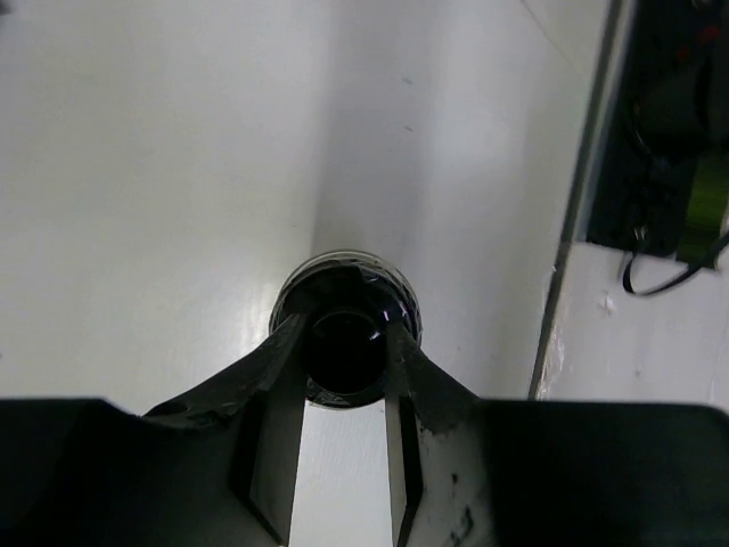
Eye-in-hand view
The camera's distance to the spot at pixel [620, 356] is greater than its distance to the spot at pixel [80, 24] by 6 cm.
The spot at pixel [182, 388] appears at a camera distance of 31 cm.
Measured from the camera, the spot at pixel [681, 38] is 32 cm away.
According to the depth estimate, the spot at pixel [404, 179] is 32 cm from the camera.
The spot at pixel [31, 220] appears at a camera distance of 29 cm.
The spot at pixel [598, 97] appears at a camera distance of 33 cm.
